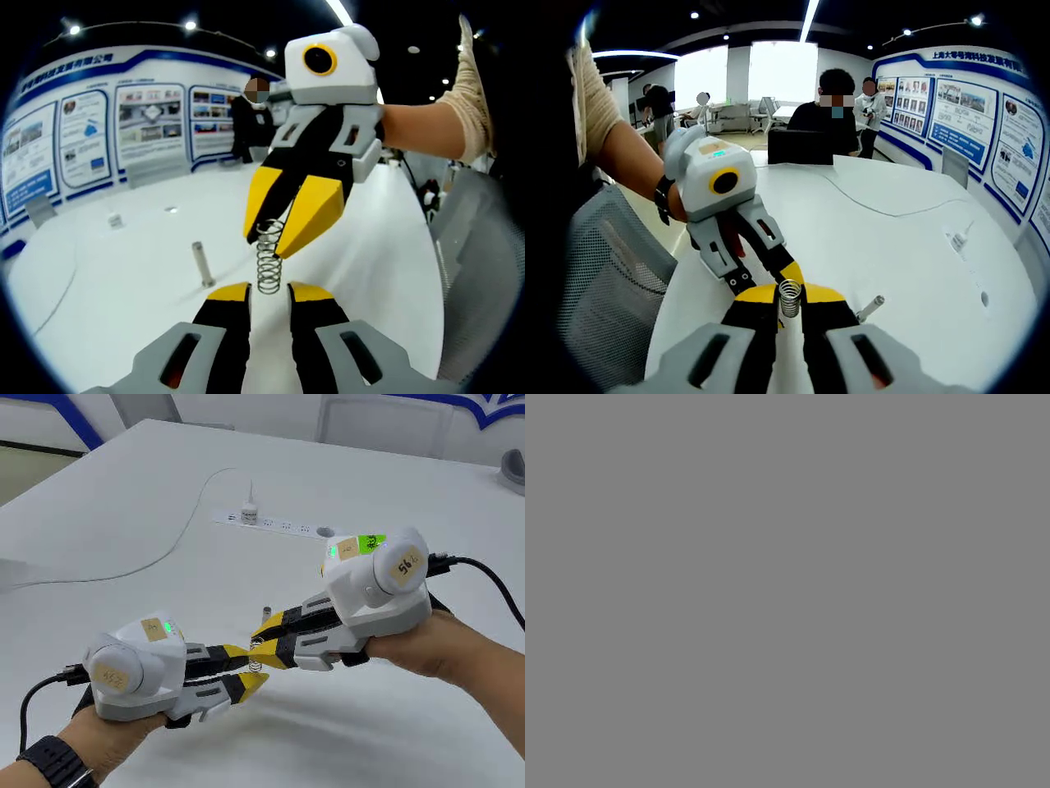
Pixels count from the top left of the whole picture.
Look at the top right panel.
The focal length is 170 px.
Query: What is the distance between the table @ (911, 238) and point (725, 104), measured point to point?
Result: About 4.68 m, straight-line.
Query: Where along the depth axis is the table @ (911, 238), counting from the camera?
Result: It's about 0.30 m away.
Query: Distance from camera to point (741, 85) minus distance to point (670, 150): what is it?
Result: Point (741, 85) is farther by 3.38 m.
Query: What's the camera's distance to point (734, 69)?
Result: Point (734, 69) sits about 3.20 m away.
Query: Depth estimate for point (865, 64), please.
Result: I'd estimate 3.09 m.
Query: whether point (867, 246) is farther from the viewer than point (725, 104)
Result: nope
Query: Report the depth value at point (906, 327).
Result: It's 0.15 m away.
